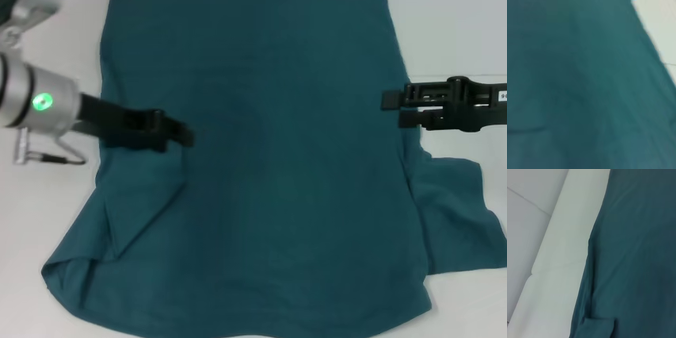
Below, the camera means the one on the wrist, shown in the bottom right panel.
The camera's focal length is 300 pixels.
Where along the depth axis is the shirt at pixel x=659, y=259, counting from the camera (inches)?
Roughly 19.4 inches.
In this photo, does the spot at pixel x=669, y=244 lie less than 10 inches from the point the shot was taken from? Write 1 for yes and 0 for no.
0
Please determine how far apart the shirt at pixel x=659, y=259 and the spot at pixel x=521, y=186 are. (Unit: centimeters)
I'd say 61.6 centimeters.
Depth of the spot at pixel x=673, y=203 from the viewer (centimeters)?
53.3 centimeters from the camera.
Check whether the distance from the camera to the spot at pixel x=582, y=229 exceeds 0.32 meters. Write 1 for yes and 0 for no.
1
